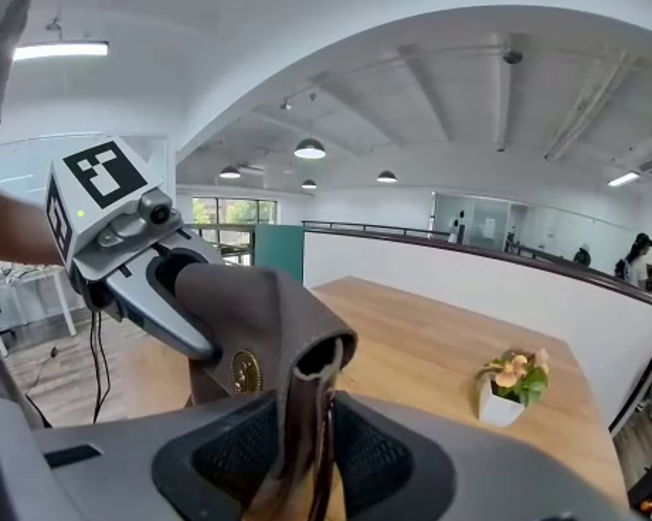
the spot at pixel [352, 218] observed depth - 6.79 m
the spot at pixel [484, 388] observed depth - 0.30 m
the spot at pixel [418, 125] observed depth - 4.69 m
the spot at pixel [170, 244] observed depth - 0.17 m
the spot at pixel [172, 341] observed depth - 0.13 m
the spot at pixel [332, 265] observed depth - 1.23 m
